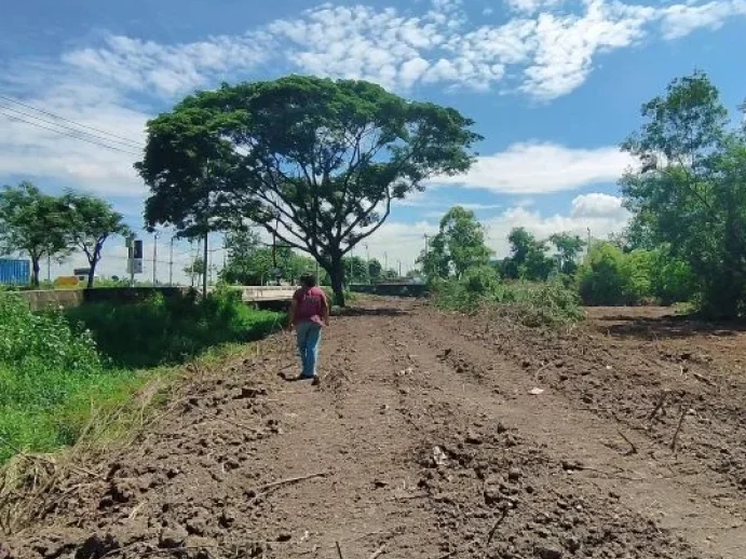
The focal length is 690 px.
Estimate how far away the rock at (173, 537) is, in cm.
434.8
